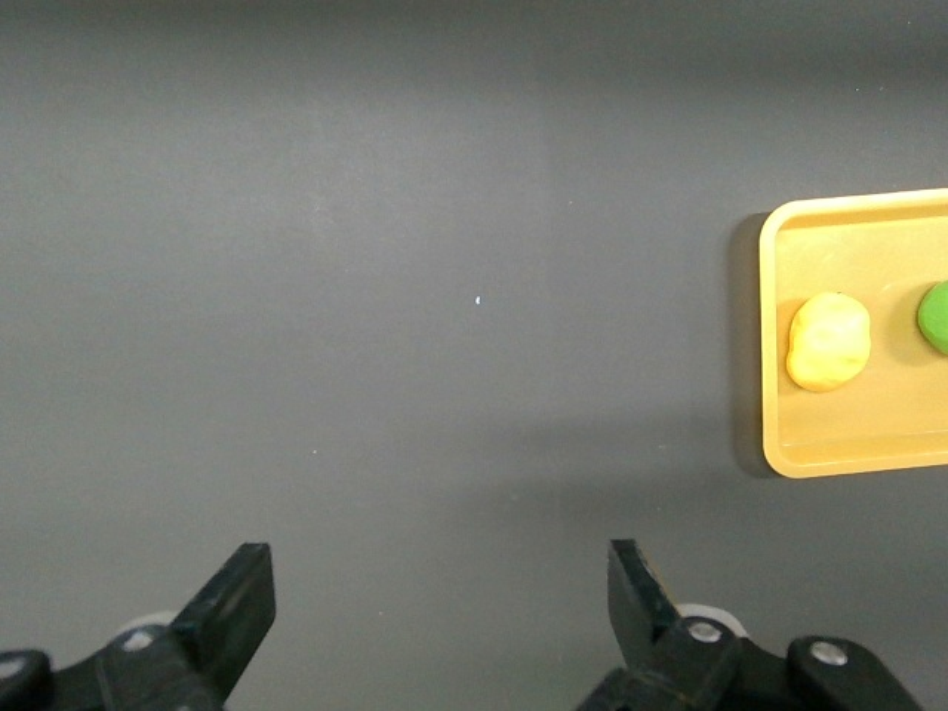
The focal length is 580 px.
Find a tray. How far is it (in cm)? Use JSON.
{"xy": [874, 248], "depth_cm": 54.9}
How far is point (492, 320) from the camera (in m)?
0.55
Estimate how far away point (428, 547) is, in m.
0.58
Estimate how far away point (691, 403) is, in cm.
56.8
